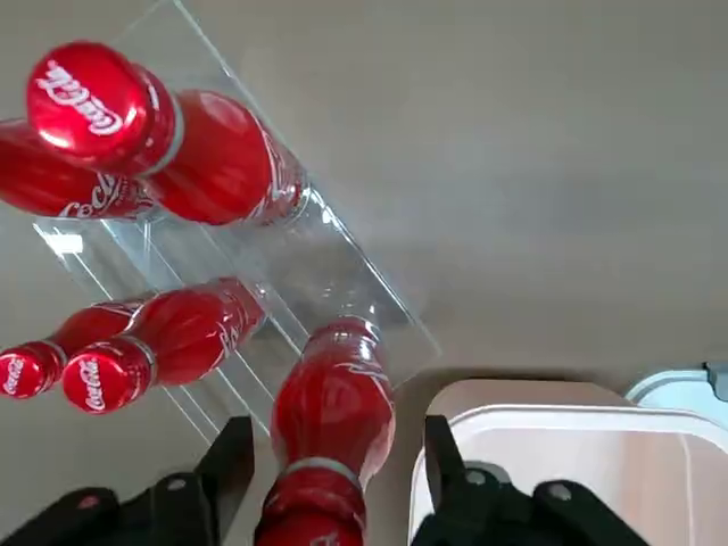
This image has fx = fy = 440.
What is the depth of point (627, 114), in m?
0.409
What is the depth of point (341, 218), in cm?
42.6
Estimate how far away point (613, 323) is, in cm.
43.1
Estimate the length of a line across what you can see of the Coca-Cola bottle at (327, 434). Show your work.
Physical span ≈ 4.5 cm
Opposite edges: (272, 426), (390, 443)
Apparent span = sqrt((390 - 272)^2 + (443 - 426)^2) = 119 px
